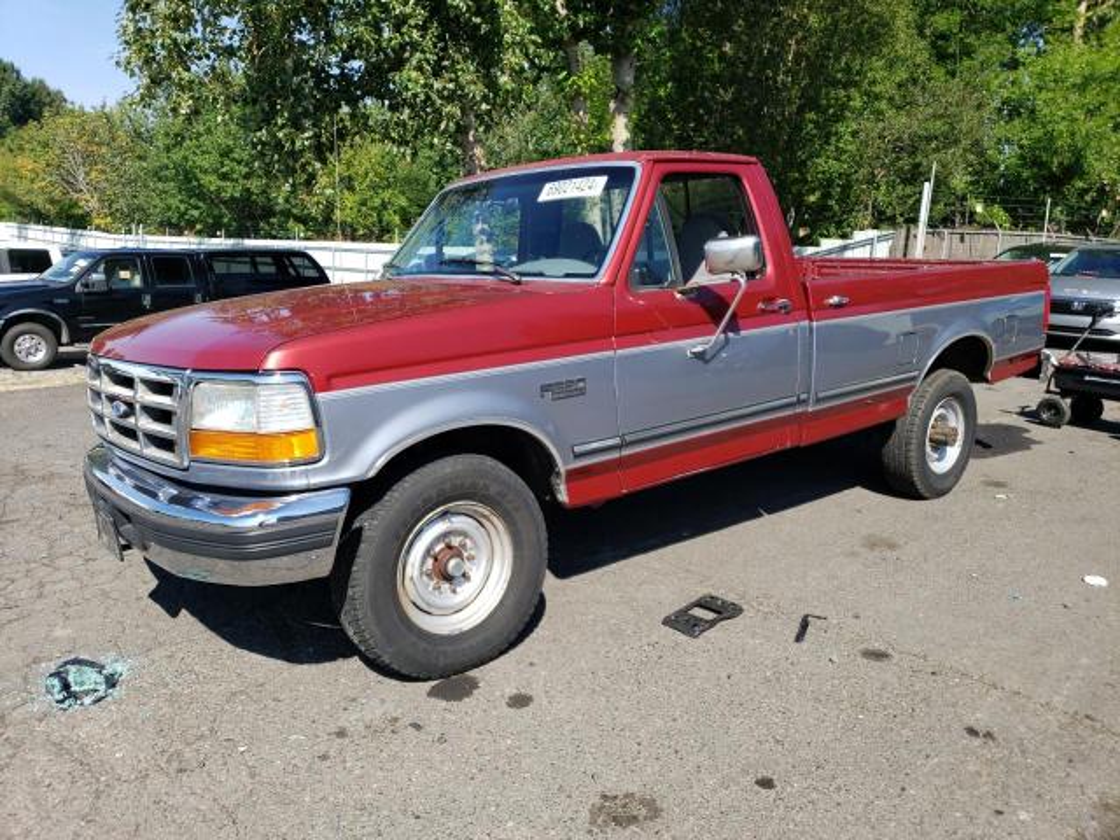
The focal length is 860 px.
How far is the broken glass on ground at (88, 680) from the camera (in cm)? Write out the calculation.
Endpoints: (43, 684), (124, 674)
Actual size: about 33.6 cm
Size in the image = sqrt((124 - 43)^2 + (684 - 674)^2) = 82 px
Distance from the camera = focal length * actual size / size in the image = 860 * 33.6 / 82 = 352.4 cm
